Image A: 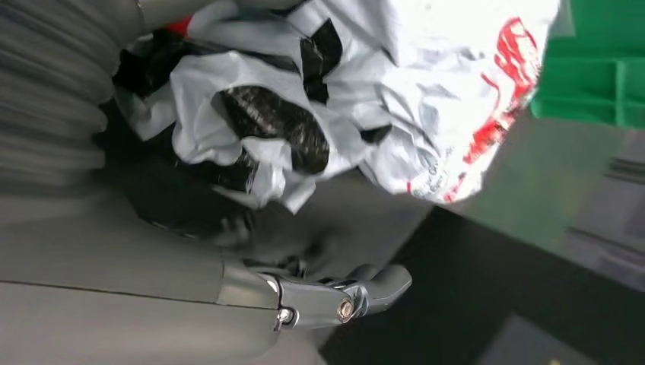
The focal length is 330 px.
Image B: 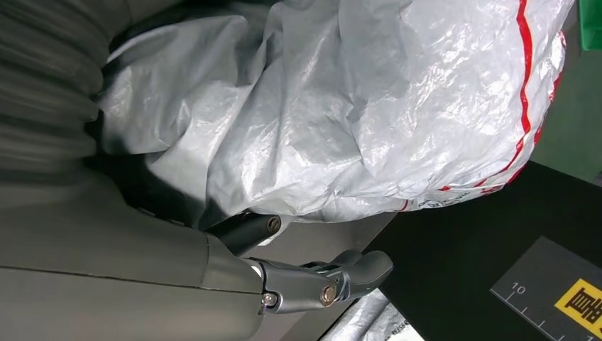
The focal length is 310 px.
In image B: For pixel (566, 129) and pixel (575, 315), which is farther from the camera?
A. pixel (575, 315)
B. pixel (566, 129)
B
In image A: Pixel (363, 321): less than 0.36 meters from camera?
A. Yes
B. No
A
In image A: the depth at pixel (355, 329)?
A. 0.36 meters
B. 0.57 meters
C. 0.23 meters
C
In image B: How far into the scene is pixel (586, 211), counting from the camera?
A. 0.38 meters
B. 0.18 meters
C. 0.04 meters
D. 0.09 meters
B
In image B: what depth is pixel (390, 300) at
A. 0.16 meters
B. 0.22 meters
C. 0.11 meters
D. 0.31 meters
B
